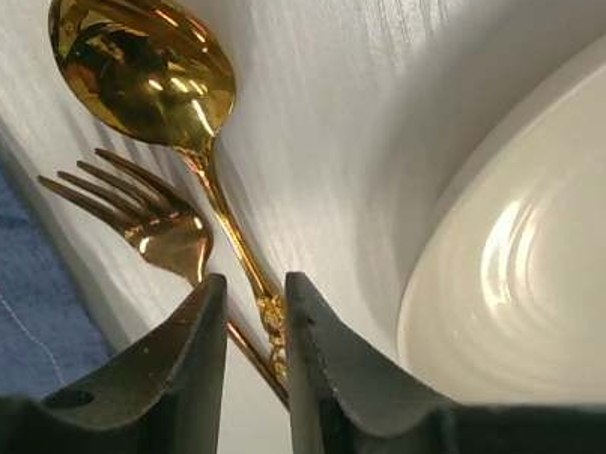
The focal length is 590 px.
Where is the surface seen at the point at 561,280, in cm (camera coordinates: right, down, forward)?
(8.2, 1.7, 19.3)

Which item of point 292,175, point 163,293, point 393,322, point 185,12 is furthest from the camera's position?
point 393,322

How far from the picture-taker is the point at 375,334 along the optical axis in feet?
0.687

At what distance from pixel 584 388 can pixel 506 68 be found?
5.71 inches

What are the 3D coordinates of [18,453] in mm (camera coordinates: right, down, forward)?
(-16, 13, 32)

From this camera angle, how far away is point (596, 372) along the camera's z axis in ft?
0.743

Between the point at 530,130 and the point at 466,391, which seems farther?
the point at 466,391

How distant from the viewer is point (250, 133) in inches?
5.81

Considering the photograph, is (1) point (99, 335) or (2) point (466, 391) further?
(2) point (466, 391)

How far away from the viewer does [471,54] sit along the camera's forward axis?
5.49 inches

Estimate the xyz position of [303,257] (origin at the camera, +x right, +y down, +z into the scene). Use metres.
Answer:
(0.000, 0.009, 0.180)

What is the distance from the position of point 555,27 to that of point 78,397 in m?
0.127

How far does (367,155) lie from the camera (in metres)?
0.156

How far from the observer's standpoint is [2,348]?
0.185m

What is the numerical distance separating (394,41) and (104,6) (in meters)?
0.064

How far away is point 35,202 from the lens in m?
0.154

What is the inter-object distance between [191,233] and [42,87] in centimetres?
5.6

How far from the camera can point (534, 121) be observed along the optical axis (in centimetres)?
13.2

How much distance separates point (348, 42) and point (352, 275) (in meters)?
0.079

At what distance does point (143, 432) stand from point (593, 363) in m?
0.212

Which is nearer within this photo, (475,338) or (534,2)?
(534,2)

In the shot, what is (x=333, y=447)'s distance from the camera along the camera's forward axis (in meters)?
0.062

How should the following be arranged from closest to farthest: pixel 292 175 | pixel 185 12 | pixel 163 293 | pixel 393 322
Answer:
pixel 185 12, pixel 292 175, pixel 163 293, pixel 393 322
